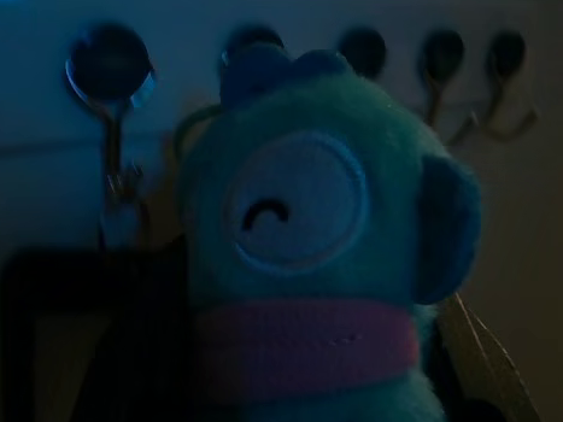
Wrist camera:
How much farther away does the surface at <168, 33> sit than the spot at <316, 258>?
51 millimeters behind.

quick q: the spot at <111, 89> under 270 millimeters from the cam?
Yes.

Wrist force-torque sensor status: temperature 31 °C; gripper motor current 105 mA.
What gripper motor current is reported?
The reported gripper motor current is 105 mA.

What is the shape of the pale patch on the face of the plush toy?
Roughly round

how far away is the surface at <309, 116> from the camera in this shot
Estimated at 77 millimeters.

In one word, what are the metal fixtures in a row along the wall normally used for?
Hanging

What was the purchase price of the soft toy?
The photo cannot tell.

